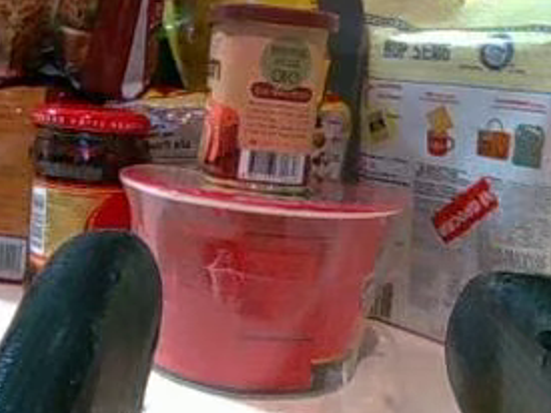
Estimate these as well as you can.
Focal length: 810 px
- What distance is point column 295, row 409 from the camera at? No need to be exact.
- I'd say 13 inches.
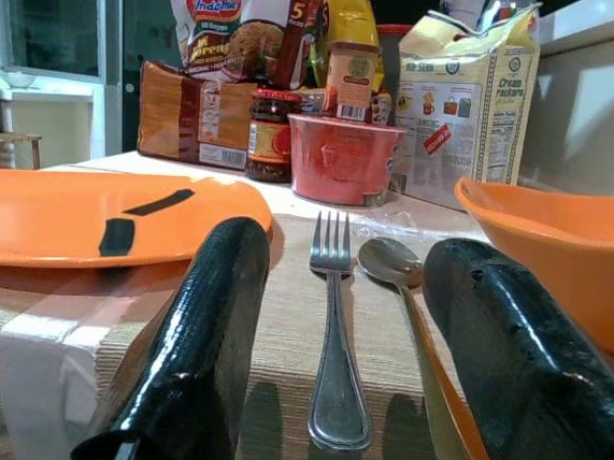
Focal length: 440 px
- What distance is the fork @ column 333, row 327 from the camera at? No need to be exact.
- I'd say 8 inches.
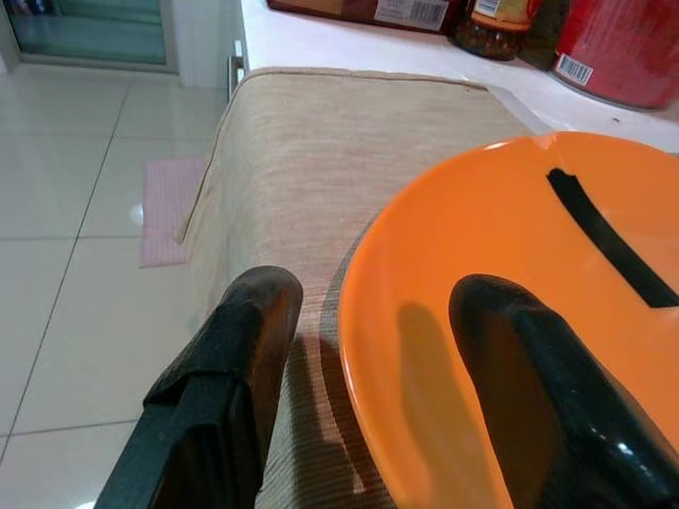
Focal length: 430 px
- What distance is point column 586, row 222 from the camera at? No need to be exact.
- I'd say 8 inches.
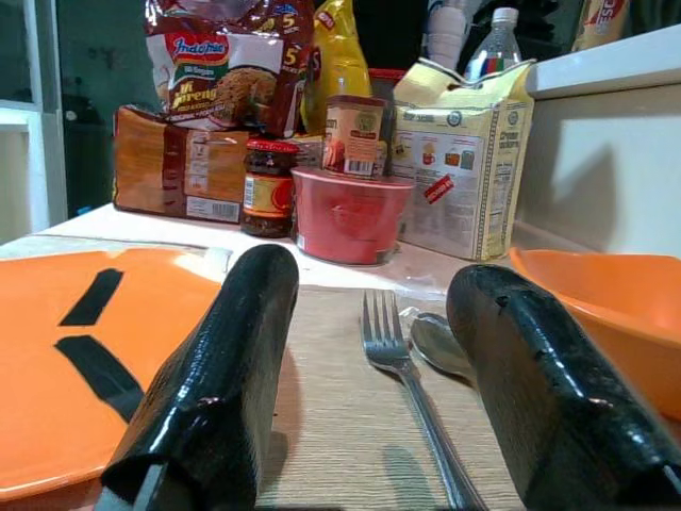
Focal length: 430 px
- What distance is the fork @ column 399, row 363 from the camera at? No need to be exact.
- I'd say 10 inches.
